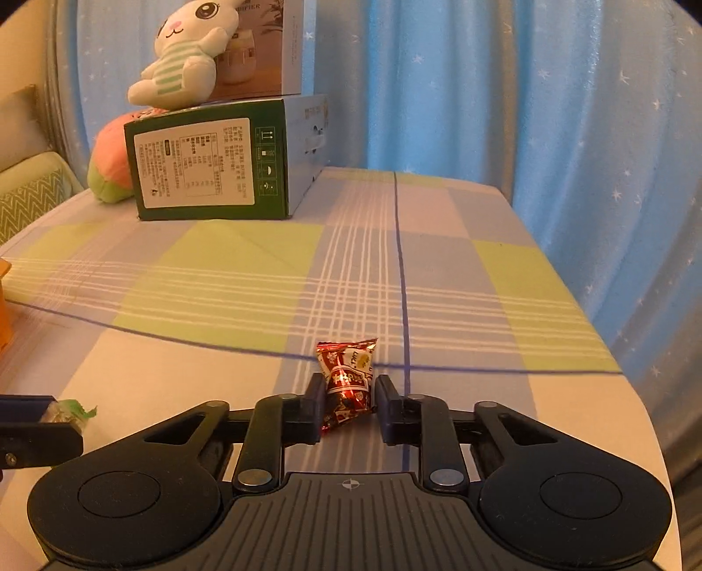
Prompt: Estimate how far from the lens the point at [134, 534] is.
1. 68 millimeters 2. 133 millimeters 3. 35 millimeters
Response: 3

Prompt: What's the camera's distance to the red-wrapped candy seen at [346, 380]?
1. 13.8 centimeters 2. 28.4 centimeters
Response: 1

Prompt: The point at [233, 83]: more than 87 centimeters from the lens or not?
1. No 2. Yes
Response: 1

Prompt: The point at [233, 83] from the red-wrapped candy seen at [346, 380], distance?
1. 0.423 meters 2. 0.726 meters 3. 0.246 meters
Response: 1

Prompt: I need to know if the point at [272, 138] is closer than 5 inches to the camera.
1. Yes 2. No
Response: 2

